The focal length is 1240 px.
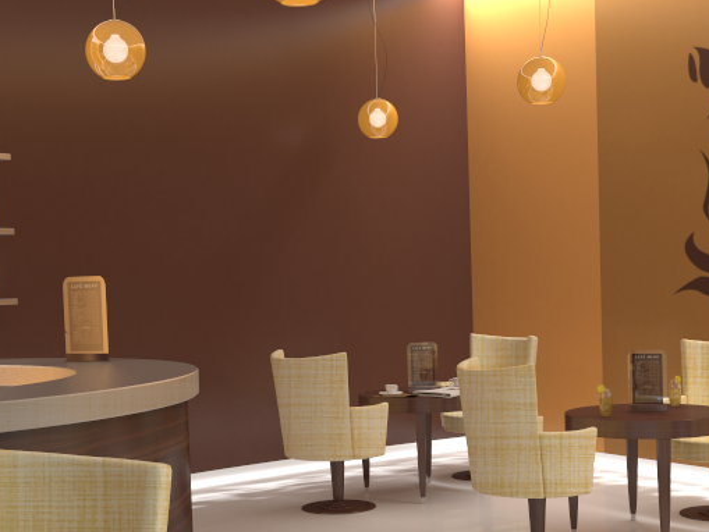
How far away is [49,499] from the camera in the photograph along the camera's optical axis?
340cm

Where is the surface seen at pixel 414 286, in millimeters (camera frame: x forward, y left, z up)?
(10120, -488, -168)

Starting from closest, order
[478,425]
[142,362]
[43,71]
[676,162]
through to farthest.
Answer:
[142,362], [478,425], [43,71], [676,162]

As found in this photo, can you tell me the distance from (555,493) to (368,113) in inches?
154

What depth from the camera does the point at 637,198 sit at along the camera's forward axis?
8.87m

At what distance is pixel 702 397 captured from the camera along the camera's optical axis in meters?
7.57

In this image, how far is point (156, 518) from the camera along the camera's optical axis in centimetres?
298

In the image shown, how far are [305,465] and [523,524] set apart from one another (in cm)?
280

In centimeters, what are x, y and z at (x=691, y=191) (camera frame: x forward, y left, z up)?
(845, -227, 50)

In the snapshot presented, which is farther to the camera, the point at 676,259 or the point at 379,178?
the point at 379,178

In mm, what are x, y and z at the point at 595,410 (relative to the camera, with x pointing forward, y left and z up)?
(6898, -1346, -807)

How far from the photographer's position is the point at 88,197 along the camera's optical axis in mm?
8221

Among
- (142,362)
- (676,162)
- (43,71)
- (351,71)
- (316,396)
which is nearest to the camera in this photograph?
(142,362)

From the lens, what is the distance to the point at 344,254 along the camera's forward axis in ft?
31.9

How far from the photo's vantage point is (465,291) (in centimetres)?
1041

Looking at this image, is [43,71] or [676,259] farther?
[676,259]

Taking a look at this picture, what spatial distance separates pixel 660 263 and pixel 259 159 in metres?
3.00

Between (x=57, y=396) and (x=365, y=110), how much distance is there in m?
5.42

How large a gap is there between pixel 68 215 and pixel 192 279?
1.12 metres

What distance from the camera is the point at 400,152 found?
10.1 m

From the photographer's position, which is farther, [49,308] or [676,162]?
[676,162]

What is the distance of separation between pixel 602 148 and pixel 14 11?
422cm

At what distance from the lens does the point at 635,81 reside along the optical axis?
8.87 metres
